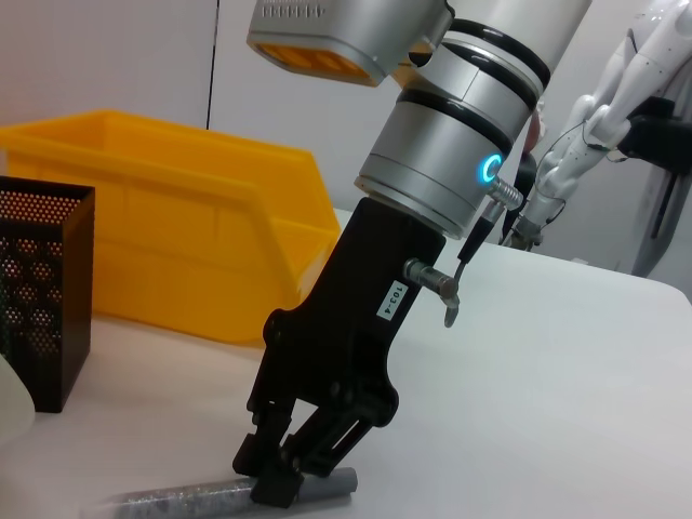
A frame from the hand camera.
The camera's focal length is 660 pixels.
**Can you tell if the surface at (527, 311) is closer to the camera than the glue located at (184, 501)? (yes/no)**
No.

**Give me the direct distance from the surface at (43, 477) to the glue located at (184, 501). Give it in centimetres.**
7.3 centimetres.

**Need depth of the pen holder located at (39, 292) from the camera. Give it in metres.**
0.337 metres.

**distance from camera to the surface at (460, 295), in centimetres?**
62.5 centimetres.

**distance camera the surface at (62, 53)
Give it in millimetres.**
721 millimetres.

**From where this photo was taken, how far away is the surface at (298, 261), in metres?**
0.547 metres.

